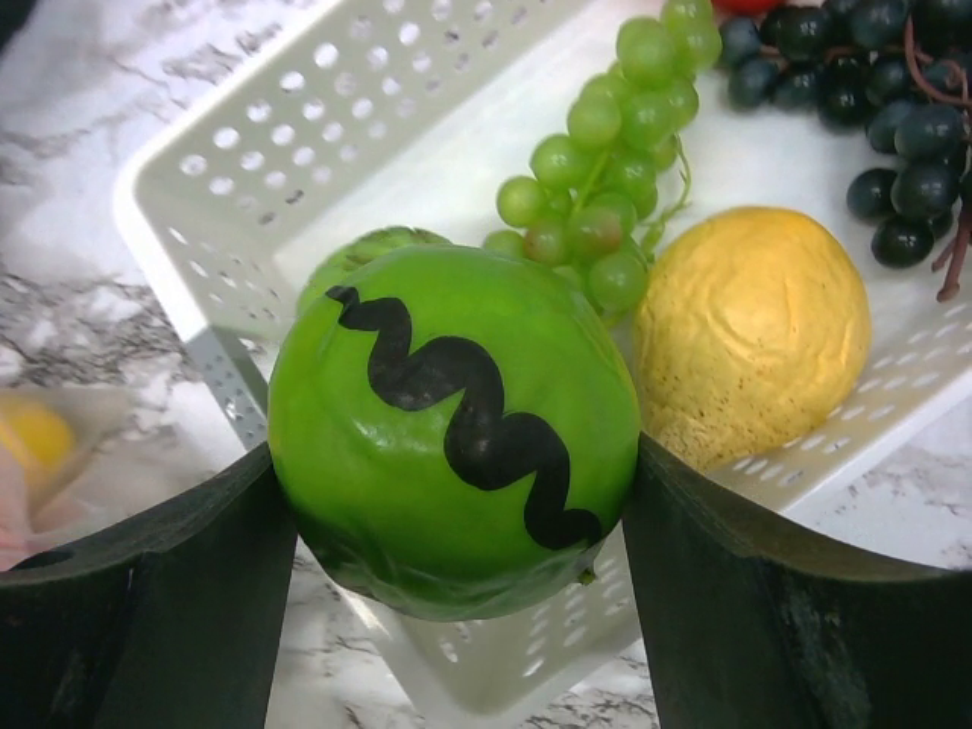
Question: in terms of distance from the camera, is the round green fruit near 453,421 farther or closer than the white basket near 389,113?
Answer: closer

Question: Measured against the bumpy yellow lemon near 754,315, does the white basket near 389,113 sit left or right in the frame?
Answer: left

Question: Would a finger opening of 20 centimetres be too small for the round green fruit near 453,421? True or false?
Answer: False.

Question: What 3D move in camera directions (left/right, up/down, forward/back) takes the bumpy yellow lemon near 754,315 to the position of the black squiggle near 494,448? [centimetres] Use signs: + is left and up and forward.
Answer: (7.4, -2.8, -7.1)

Question: Pretend the robot grabs the bumpy yellow lemon and brings it to the round green fruit near 453,421. Does the gripper carry it left or right in the frame?
Answer: left

